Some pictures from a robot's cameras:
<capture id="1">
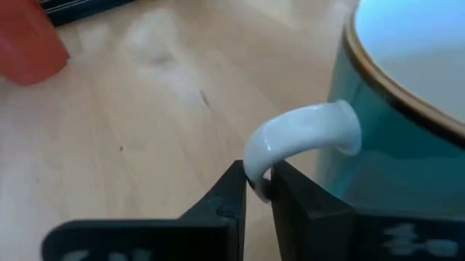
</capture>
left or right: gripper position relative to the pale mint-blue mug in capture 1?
Left.

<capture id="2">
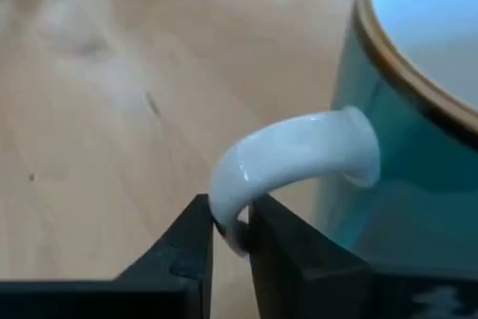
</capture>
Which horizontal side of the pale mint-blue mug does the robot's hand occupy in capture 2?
Left.

